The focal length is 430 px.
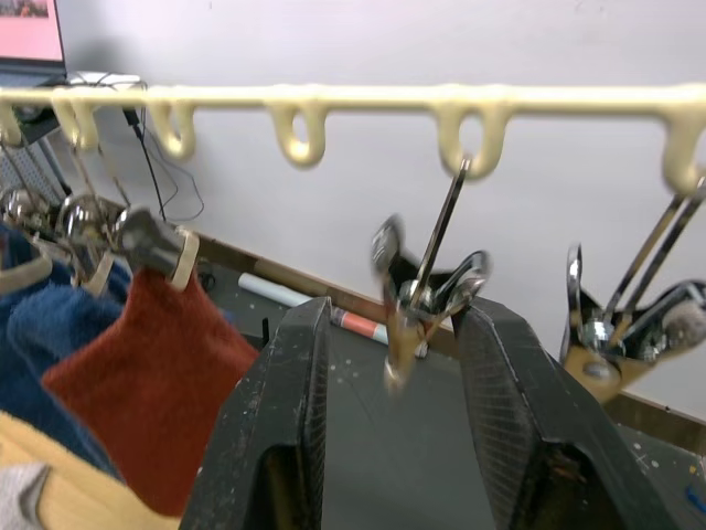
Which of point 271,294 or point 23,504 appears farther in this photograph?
point 271,294

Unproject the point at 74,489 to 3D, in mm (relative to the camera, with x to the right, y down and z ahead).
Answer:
(-187, 153, 284)

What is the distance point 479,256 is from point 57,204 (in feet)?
0.459

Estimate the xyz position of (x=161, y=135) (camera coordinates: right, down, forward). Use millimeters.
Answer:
(-52, -34, 116)

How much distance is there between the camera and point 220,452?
0.060 meters

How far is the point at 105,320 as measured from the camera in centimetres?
17.2

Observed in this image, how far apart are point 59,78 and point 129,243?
111.4 centimetres

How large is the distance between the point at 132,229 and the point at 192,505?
0.360 feet

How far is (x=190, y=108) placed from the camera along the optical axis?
0.112 meters

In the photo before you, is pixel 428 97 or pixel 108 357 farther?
pixel 108 357

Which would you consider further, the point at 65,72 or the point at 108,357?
the point at 65,72

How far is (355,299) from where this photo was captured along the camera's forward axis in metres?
1.204

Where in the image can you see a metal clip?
(425, 297)

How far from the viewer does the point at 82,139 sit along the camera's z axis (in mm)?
127

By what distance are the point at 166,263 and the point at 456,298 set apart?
4.24 inches

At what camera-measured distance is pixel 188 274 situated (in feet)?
0.543

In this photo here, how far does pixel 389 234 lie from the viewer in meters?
0.115

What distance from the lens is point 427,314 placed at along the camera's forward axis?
103 mm
